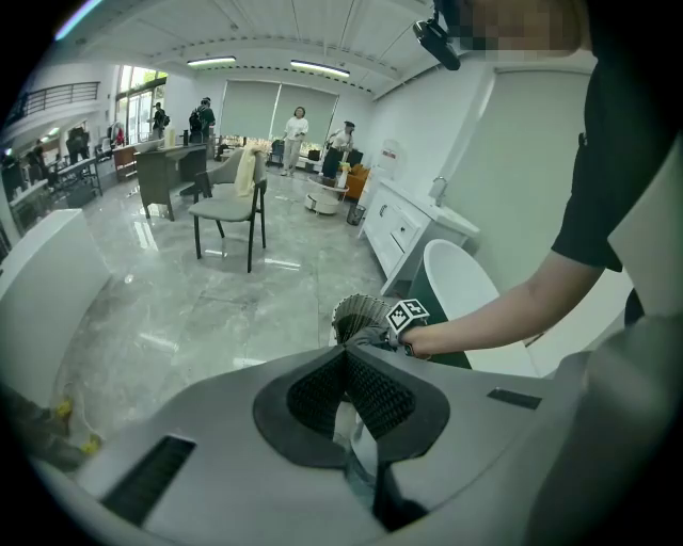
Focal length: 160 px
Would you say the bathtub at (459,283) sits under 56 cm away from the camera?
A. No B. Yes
A.
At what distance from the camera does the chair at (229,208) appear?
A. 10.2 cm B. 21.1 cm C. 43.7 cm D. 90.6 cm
D.
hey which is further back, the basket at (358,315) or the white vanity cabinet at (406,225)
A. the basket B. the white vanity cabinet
B.
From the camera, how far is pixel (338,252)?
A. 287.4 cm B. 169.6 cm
B.
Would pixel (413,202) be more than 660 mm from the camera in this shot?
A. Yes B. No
A.
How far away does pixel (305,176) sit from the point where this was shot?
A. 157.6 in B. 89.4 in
A.
